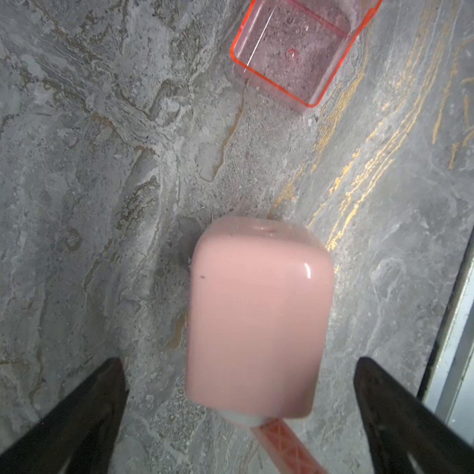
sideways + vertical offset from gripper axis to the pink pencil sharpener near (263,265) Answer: 0.8 cm right / 3.5 cm up
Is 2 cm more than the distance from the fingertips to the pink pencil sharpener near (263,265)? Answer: no
